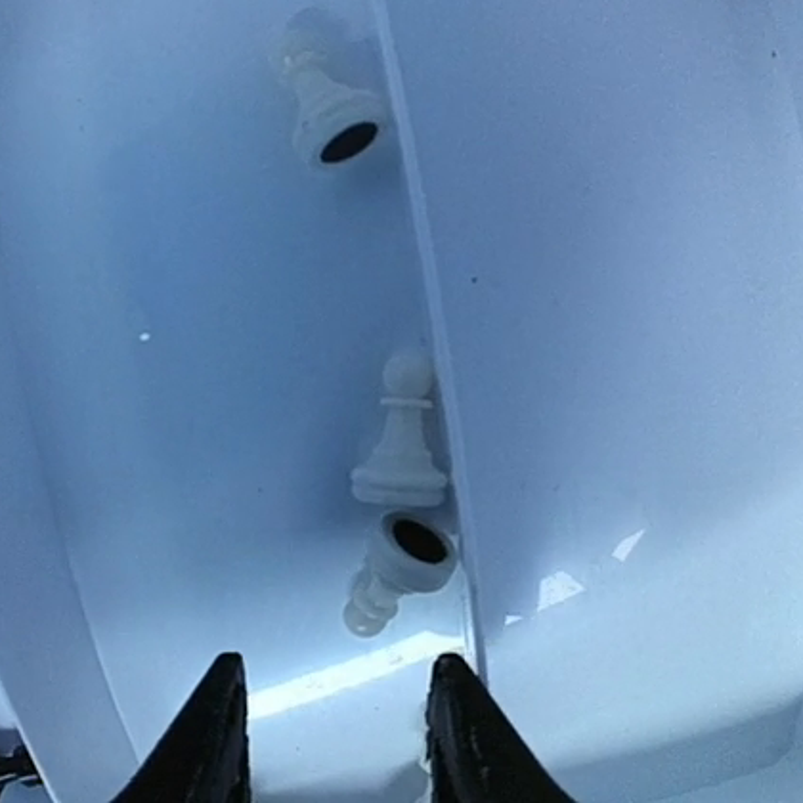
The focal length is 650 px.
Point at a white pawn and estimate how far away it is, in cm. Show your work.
Pixel: (398, 477)
Opposite edges: (400, 352), (400, 505)
Size in the image = 505 - 352 = 153 px
Physical size: about 2.7 cm
Distance from the camera = focal length * physical size / size in the image = 650 * 2.7 / 153 = 11.5 cm
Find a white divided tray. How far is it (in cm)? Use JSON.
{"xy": [639, 209], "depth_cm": 10.2}
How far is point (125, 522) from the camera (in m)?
0.118
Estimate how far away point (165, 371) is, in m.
0.114
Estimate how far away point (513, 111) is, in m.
0.103
